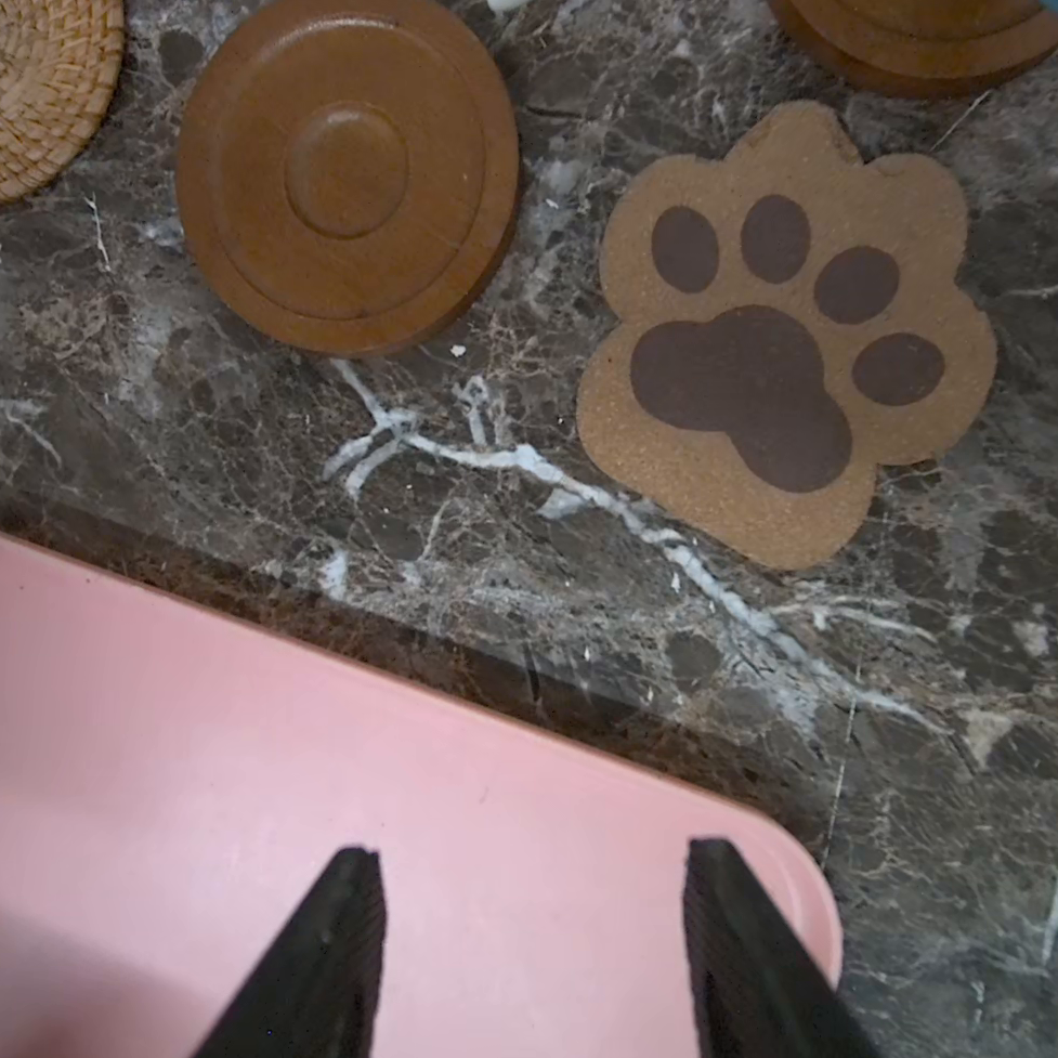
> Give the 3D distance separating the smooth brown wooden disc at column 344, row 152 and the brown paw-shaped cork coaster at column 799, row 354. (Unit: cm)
15.1 cm
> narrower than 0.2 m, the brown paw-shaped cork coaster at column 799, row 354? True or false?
true
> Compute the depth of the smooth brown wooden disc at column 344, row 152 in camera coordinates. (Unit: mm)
228 mm
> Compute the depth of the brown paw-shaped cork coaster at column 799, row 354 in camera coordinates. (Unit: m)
0.212 m
